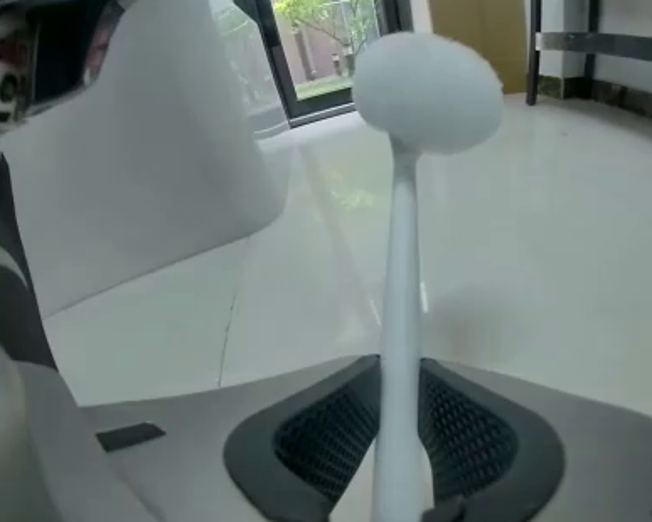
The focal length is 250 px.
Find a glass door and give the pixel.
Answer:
(312, 10)

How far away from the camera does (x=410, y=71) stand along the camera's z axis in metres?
0.113

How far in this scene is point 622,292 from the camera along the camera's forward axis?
0.661 feet

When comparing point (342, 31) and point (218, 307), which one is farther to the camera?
point (342, 31)

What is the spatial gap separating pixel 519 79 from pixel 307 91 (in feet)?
4.515

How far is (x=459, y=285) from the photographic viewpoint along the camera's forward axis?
33.5 cm

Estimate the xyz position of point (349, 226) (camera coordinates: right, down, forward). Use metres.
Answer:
(0.048, -0.073, 0.541)

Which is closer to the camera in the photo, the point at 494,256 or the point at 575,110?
the point at 494,256

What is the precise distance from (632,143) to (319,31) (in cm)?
173.2

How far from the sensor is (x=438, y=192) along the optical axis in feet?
1.705

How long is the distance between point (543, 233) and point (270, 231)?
1.945 feet

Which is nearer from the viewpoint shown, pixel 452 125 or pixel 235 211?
pixel 452 125

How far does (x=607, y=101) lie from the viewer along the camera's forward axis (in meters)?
0.642

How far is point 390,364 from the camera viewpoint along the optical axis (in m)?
0.108

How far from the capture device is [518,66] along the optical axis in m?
0.946

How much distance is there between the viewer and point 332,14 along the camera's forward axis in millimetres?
1168

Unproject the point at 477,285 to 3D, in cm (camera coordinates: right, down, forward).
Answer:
(21.2, 4.0, 32.0)

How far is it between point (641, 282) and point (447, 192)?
416 mm
